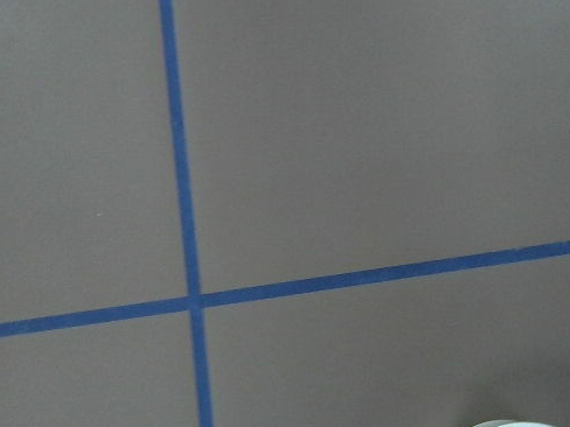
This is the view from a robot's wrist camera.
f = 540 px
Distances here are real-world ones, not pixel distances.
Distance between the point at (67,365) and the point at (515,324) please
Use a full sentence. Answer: Going straight from the point at (67,365) to the point at (515,324) covers 32.7 centimetres.
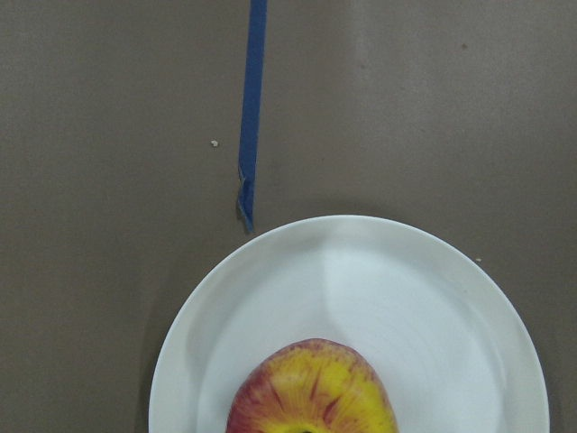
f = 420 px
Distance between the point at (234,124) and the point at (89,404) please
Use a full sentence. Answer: Going straight from the point at (234,124) to the point at (89,404) covers 16.4 centimetres.
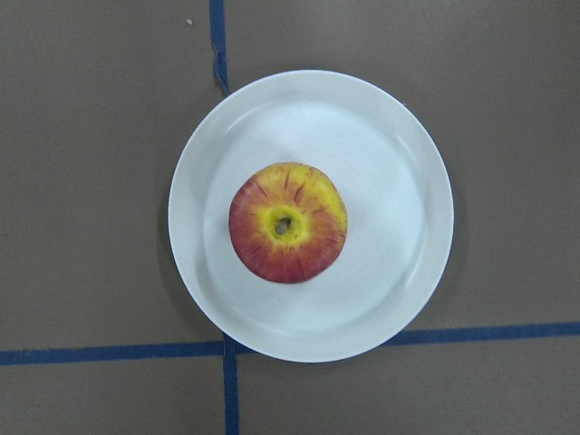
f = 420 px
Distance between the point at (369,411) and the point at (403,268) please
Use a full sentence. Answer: Going straight from the point at (369,411) to the point at (403,268) covers 10.5 centimetres.
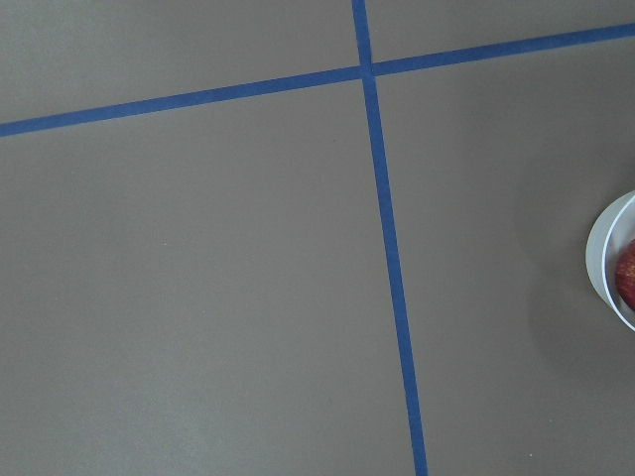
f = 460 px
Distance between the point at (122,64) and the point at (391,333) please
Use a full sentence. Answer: Going straight from the point at (122,64) to the point at (391,333) covers 30.1 centimetres.
